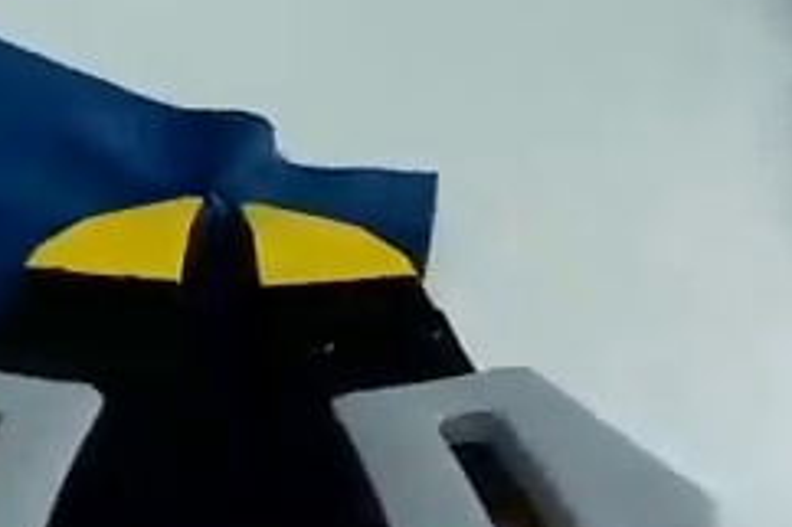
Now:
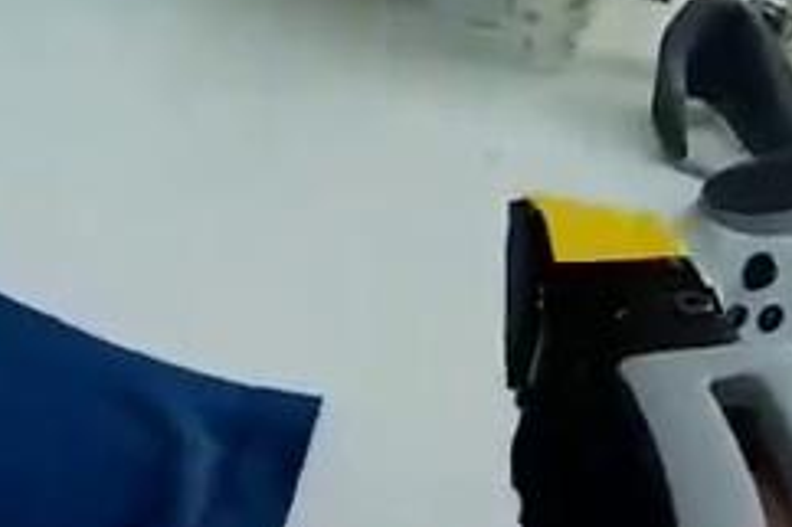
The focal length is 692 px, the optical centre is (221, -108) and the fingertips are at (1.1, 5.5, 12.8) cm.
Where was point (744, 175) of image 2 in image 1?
out of view
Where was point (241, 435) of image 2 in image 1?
[366, 216]
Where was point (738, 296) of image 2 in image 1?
out of view
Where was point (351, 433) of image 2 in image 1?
[468, 202]
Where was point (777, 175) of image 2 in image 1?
out of view
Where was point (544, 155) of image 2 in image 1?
out of view
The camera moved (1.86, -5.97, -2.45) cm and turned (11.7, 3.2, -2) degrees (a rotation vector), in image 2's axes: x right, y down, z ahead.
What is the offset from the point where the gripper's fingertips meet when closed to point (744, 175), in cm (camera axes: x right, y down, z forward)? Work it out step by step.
Same point in image 1: out of view, so can't triangulate
Estimated depth ≈ 23.5 cm
Right of the camera ≈ 24.6 cm
Down from the camera ≈ 13.3 cm
From the fingertips = (right, down, depth) - fingertips = (24.6, 13.3, 23.5) - (1.1, 5.5, 12.8) = (23.5, 7.8, 10.7) cm
Would the fingertips close on that exact spot? no
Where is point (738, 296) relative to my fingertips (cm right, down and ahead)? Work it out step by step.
Same point in image 1: out of view, so can't triangulate
Estimated depth ≈ 16.2 cm
Right of the camera ≈ 18.5 cm
Down from the camera ≈ 14.4 cm
From the fingertips = (right, down, depth) - fingertips = (18.5, 14.4, 16.2) - (1.1, 5.5, 12.8) = (17.4, 8.9, 3.4) cm
Would the fingertips close on that exact spot? no
